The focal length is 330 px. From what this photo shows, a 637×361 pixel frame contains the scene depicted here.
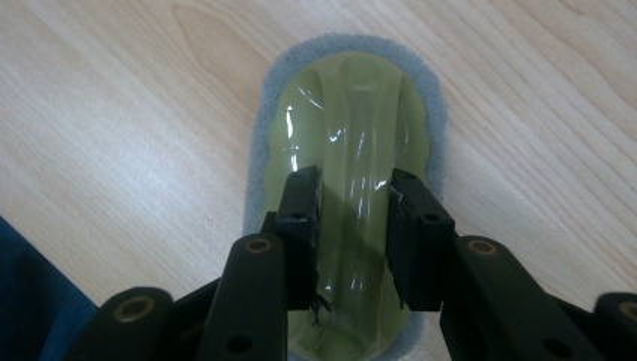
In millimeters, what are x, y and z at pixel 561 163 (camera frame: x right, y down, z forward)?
(116, -8, 154)

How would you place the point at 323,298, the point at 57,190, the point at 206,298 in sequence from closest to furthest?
the point at 206,298, the point at 323,298, the point at 57,190

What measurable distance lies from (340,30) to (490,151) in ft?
0.299

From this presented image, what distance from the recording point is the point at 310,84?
98 mm

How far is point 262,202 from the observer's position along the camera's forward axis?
149 millimetres

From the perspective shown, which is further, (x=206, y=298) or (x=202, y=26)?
(x=202, y=26)

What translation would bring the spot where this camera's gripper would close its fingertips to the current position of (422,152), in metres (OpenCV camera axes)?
(0.031, -0.017, 0.011)

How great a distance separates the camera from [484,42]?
155 millimetres

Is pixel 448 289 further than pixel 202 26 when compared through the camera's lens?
No

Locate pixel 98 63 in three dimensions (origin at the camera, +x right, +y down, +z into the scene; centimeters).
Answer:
(-10.3, -5.4, 15.2)

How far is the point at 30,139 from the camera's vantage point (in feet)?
0.493

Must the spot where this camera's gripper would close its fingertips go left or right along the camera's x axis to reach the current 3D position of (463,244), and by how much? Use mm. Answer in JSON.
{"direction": "right", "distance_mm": 23}

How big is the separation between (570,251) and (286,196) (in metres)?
0.148

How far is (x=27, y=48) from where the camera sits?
152mm

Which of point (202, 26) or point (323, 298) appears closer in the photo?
point (323, 298)

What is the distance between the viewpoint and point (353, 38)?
15.4 cm

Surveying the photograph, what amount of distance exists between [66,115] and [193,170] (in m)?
0.065

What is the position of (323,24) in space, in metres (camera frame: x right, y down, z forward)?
(0.003, -0.074, 0.154)

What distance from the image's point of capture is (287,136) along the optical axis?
0.105 m

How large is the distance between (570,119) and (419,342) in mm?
127

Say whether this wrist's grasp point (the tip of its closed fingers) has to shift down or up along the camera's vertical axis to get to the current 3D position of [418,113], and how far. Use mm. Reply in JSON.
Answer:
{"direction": "up", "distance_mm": 31}

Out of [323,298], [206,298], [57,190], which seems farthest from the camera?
[57,190]

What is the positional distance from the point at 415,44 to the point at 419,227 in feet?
0.371

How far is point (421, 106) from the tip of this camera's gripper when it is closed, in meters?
0.047

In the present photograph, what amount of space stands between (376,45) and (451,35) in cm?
3.7

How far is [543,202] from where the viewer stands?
0.153 metres

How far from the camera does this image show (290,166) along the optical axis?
0.345ft
